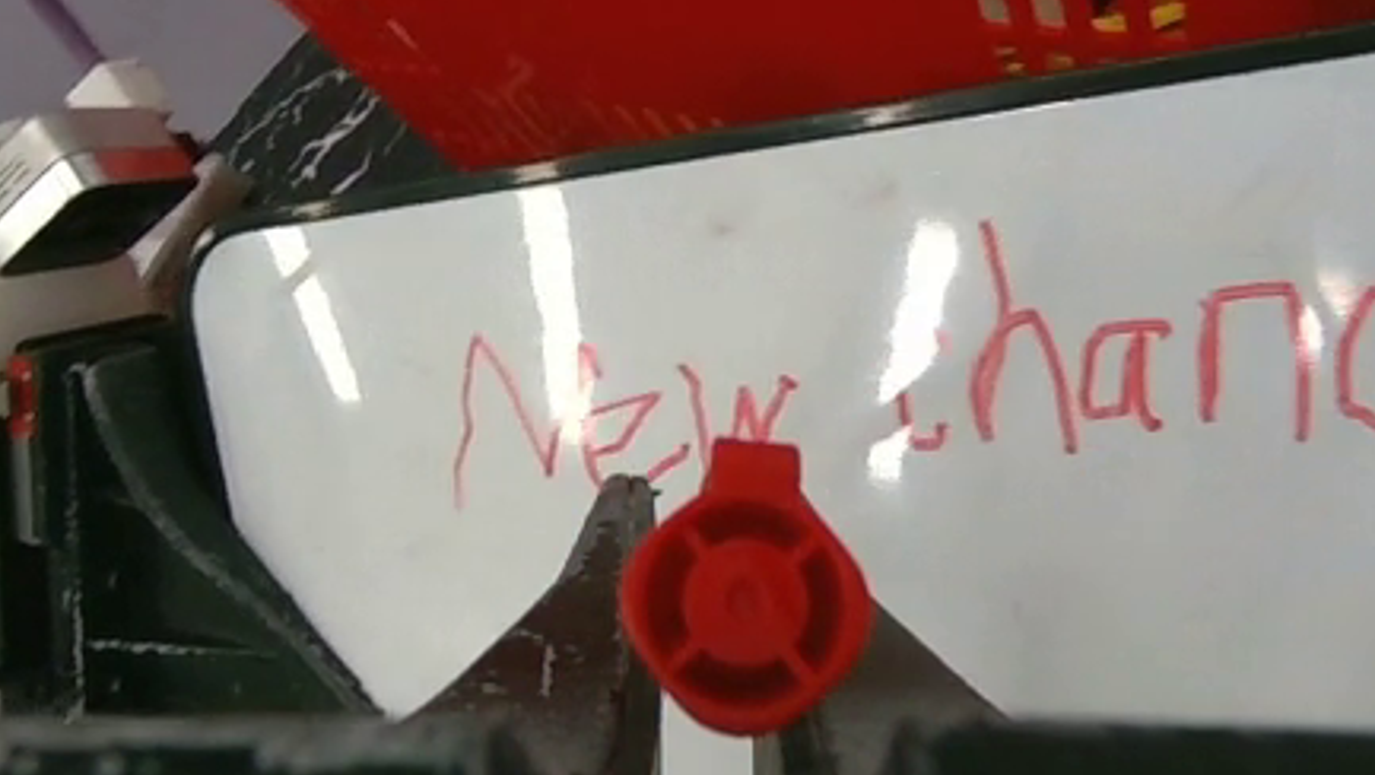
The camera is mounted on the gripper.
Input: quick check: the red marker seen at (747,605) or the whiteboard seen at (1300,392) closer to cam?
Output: The red marker
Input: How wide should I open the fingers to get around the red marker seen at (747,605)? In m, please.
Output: 0.014 m
